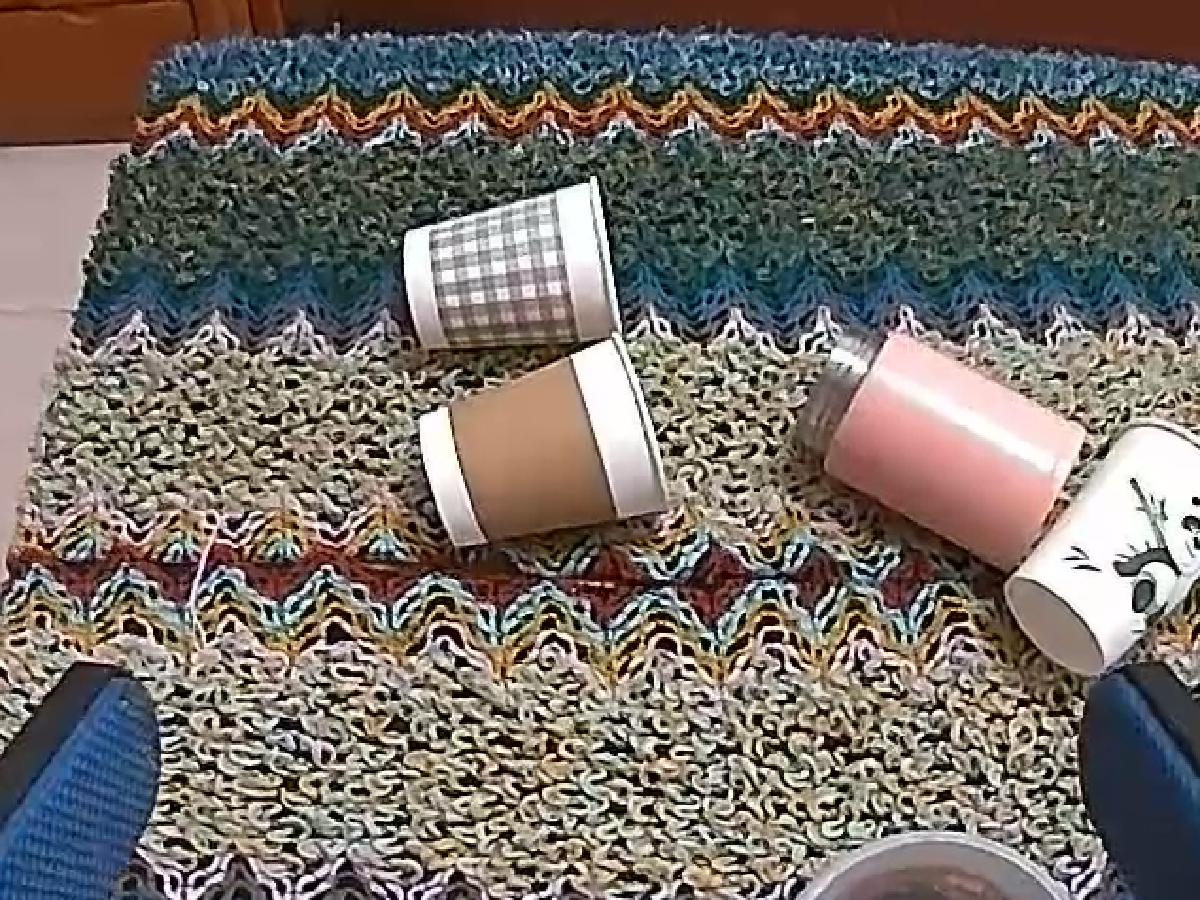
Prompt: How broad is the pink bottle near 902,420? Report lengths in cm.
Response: About 6.2 centimetres, judging by the image.

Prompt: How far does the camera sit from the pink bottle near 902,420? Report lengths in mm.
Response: The pink bottle near 902,420 sits about 427 millimetres away.

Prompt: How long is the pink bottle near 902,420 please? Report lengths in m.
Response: Roughly 0.103 metres.

